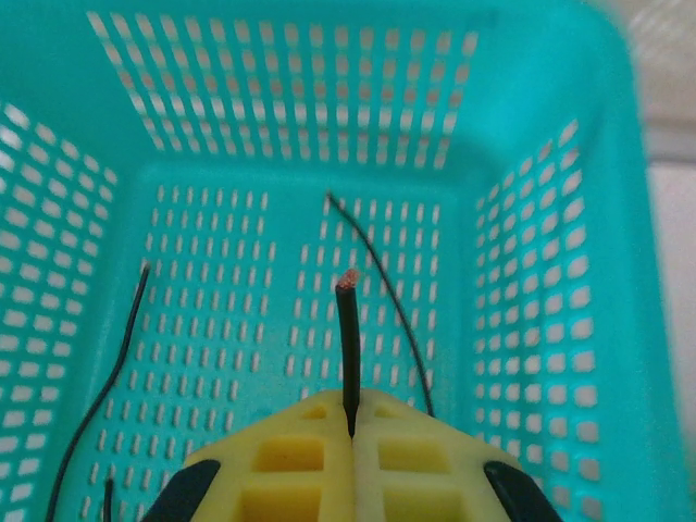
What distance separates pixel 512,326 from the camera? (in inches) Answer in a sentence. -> Pixel 512,326 has a depth from the camera of 7.1 in.
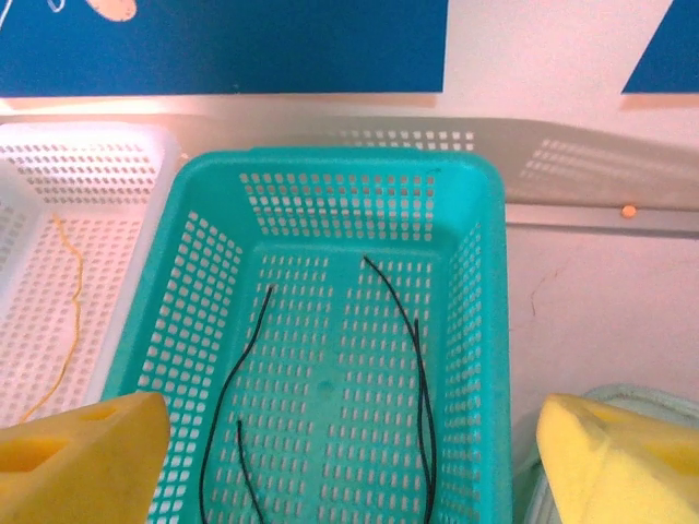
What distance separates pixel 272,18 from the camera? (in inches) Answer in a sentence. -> Pixel 272,18 has a depth from the camera of 11.2 in.
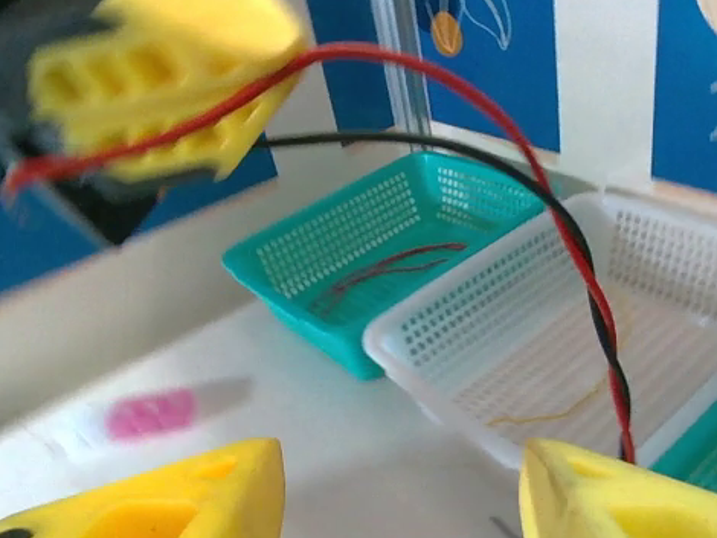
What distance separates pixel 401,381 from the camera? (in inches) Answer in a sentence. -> Pixel 401,381 has a depth from the camera of 19.2 in.
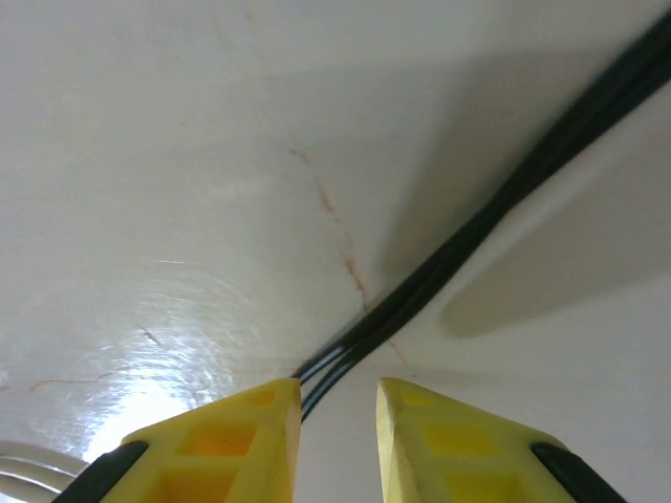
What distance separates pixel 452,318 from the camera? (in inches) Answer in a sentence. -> Pixel 452,318 has a depth from the camera of 3.3 in.
